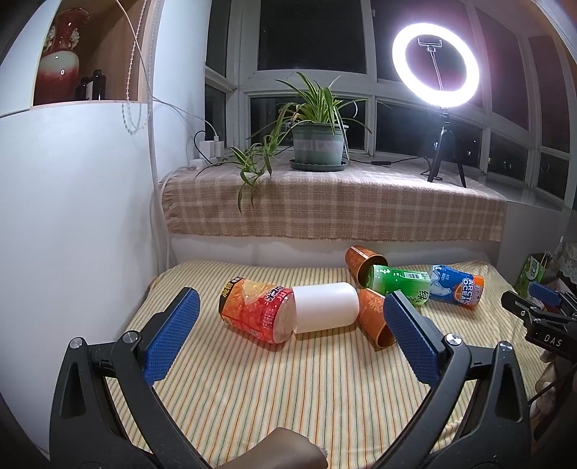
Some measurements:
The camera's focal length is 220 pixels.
What depth would a depth sensor at the camera report for point (389, 54)? No need to be exact.
Answer:
840 millimeters.
Need depth of point (153, 244) from the camera. No need to be exact.
Answer:
458 millimeters.
Is point (142, 154) located more distant from the camera compared to point (334, 382)?
Answer:
Yes.
Is point (186, 154) at a shallower depth than point (392, 134)?
Answer:
Yes.
In this picture, how far from the camera is point (320, 127)? No need to be exact.
Answer:
469 millimeters.
